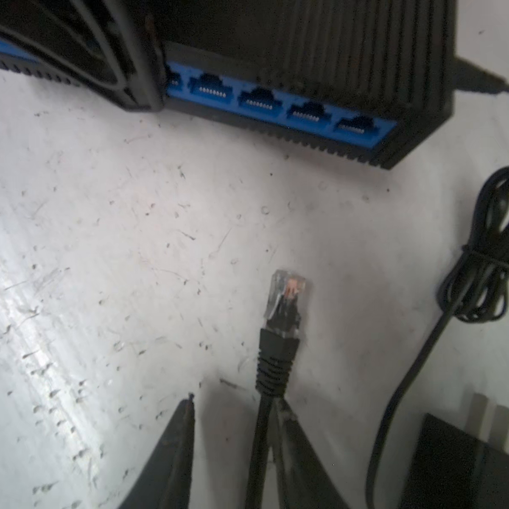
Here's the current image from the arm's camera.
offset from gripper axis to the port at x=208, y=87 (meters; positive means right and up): (-0.006, 0.090)
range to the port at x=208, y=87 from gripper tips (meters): 0.096
